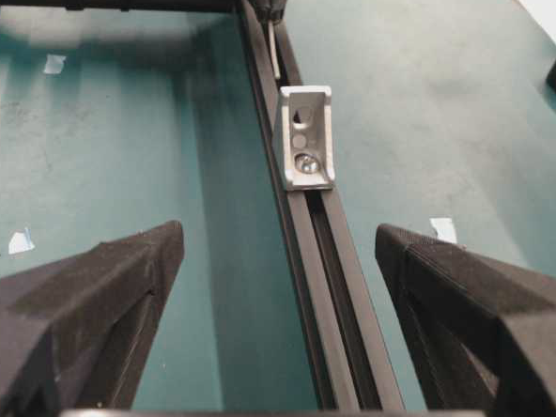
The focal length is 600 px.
depth of the surface at (544, 309)	10 centimetres
fitting position in the image	(305, 139)
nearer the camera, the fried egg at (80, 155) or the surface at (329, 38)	Fried egg not found
depth of the surface at (370, 220)	27 centimetres
